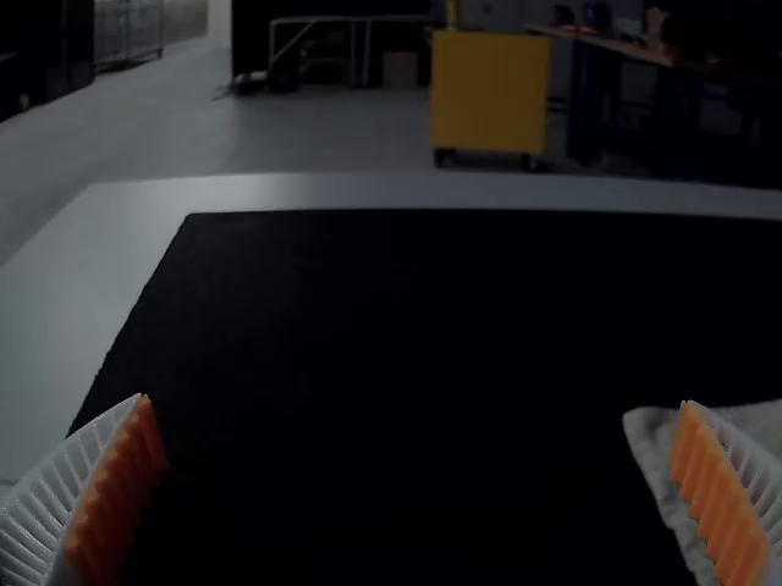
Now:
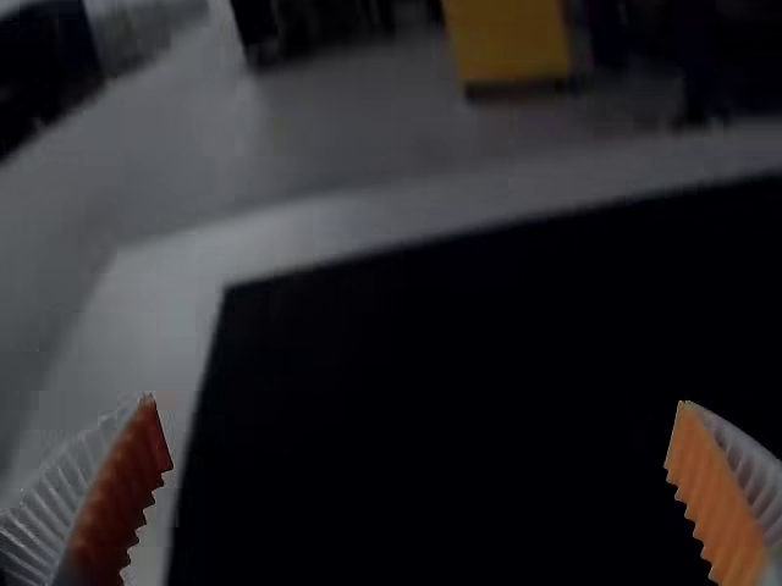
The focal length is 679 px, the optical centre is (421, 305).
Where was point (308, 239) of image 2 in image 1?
[272, 196]
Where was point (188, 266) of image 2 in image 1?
[156, 199]
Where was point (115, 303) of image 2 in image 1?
[80, 216]
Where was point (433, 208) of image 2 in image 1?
[394, 191]
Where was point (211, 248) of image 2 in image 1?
[180, 191]
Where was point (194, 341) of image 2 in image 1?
[150, 247]
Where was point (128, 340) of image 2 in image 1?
[87, 240]
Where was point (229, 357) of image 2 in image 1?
[180, 260]
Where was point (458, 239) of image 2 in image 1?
[414, 211]
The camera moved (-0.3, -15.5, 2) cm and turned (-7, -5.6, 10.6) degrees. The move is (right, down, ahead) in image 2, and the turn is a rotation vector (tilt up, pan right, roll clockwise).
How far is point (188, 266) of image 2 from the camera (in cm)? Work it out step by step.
In image 1: (156, 199)
Lens distortion: too large to triangulate
Estimated depth ≈ 95.8 cm
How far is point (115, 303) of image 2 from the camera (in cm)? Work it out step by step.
In image 1: (80, 216)
Lens distortion: too large to triangulate
Estimated depth ≈ 91.2 cm
